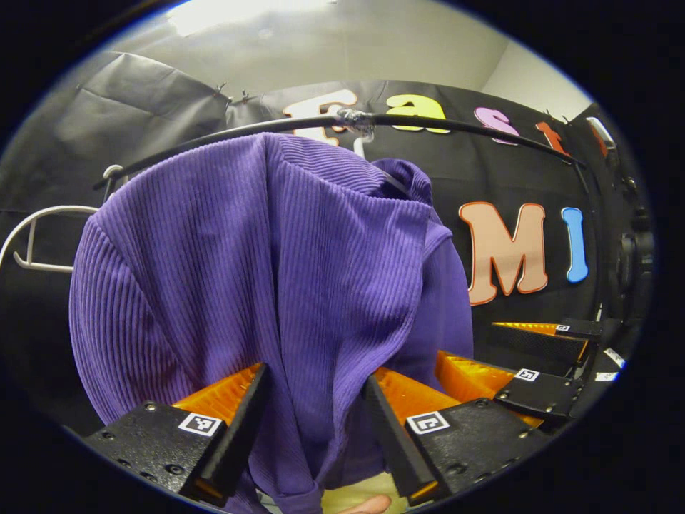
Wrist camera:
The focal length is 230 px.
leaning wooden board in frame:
0
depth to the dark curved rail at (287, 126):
0.20 metres
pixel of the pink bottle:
not in this picture
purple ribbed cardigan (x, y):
(257, 270)
